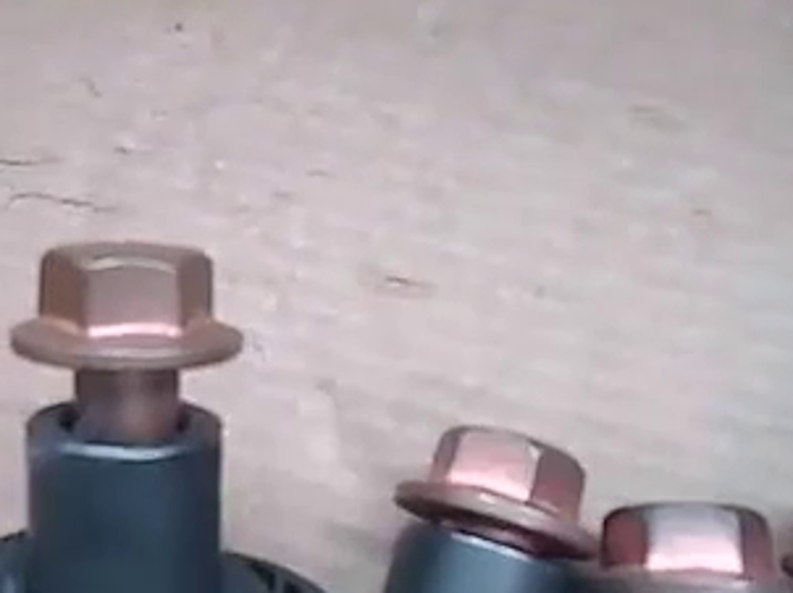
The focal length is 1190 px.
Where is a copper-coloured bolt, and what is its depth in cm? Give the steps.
Location: (508, 486)
Opposite edges: (490, 537), (521, 437)
Apparent span = sqrt((521 - 490)^2 + (537 - 437)^2) = 105 px
Physical span ≈ 1.2 cm
Distance = focal length * physical span / apparent span = 1190 * 1.2 / 105 = 13.6 cm
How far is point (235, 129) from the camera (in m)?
0.167
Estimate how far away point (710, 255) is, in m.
0.148
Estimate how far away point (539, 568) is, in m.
0.127
